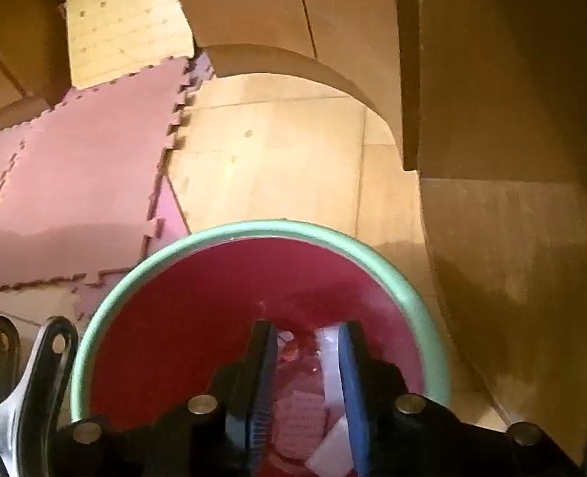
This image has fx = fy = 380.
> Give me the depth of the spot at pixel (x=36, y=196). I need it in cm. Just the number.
76.1
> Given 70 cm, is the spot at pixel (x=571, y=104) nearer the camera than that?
yes
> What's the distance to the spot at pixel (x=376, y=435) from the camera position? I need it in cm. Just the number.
7.7
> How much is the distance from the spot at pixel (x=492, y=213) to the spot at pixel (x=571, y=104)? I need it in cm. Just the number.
14.8
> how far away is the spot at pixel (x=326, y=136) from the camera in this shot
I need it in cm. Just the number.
64.1
